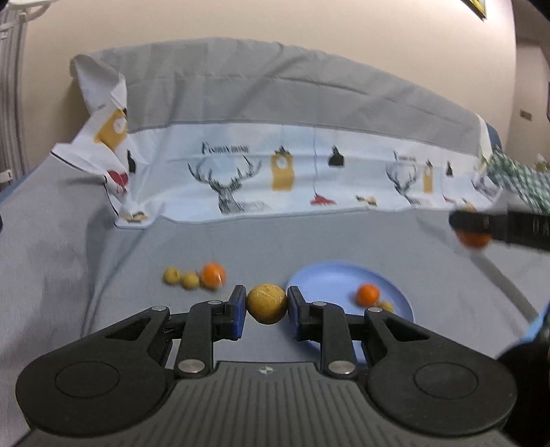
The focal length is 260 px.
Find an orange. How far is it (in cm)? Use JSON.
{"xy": [367, 297], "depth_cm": 35.8}
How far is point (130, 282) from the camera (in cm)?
35.4
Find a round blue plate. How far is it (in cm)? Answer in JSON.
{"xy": [333, 281], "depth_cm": 41.0}
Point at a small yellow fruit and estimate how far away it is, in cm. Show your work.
Pixel: (266, 300)
Edges: (266, 283), (266, 324)
Apparent size = 324 - 283 = 41 px
Real size ~ 2.3 cm
Distance = focal length * real size / apparent size = 260 * 2.3 / 41 = 14.6 cm
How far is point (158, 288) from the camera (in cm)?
35.7
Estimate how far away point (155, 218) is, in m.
0.508
